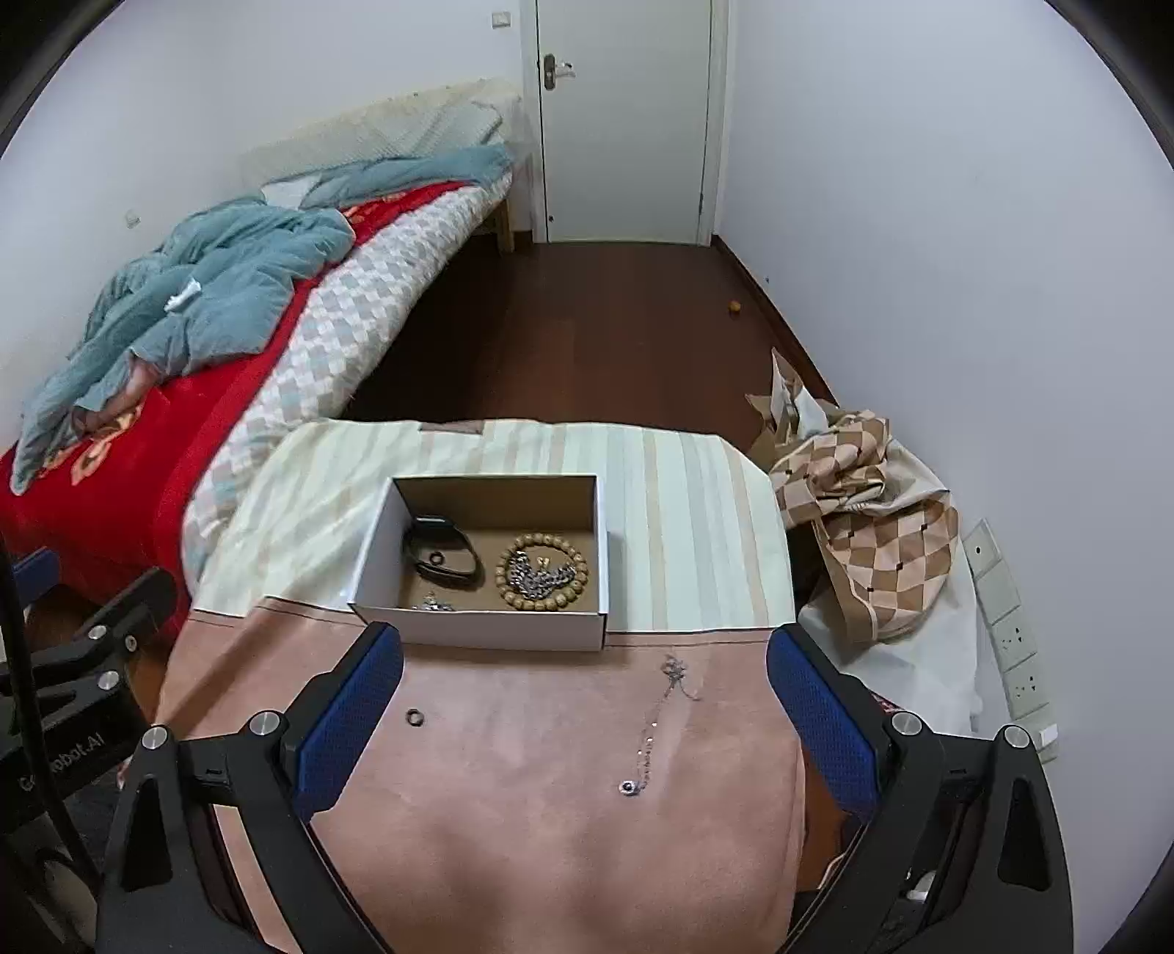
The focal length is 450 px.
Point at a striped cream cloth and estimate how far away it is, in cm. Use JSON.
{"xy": [695, 521], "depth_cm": 40.9}
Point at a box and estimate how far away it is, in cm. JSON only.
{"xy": [491, 511], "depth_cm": 38.5}
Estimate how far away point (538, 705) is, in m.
0.306
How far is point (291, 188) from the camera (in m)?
1.438
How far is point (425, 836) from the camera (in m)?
0.237
